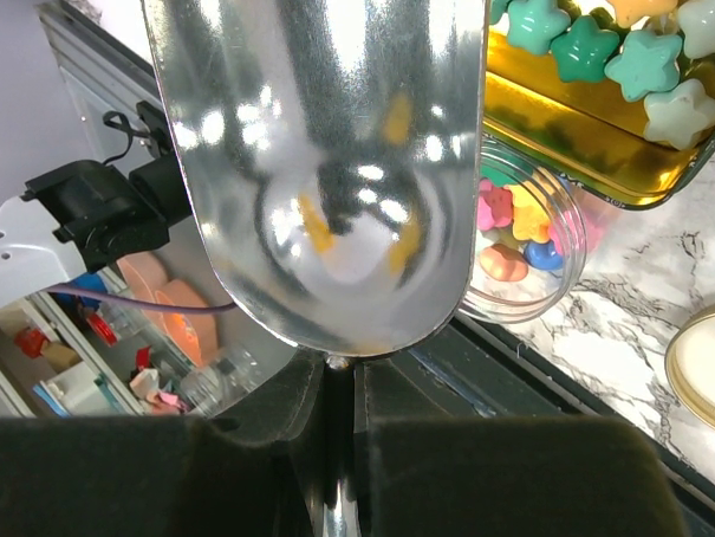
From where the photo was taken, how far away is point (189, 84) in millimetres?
84

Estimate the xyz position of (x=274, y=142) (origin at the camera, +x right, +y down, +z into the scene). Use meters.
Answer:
(-0.015, -0.023, 0.087)

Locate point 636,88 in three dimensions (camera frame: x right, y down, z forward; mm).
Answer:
(98, -63, 161)

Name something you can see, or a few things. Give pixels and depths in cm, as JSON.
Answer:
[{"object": "empty metal scoop", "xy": [326, 166], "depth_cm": 8.8}]

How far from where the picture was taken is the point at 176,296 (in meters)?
0.760

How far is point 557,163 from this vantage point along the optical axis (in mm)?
164

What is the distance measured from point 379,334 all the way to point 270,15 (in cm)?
6.2

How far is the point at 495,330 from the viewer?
1.033 ft

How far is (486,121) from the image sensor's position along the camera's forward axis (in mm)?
178

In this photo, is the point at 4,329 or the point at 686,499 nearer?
the point at 686,499

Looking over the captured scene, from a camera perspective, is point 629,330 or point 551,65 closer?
point 551,65

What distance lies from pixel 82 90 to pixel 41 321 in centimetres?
202.3

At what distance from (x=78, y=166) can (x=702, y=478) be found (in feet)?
1.659

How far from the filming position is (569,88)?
0.621ft

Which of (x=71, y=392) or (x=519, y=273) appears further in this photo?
(x=71, y=392)

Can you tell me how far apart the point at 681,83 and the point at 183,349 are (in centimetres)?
85.2

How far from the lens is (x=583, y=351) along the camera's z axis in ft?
0.892

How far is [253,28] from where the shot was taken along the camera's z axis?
0.078 metres
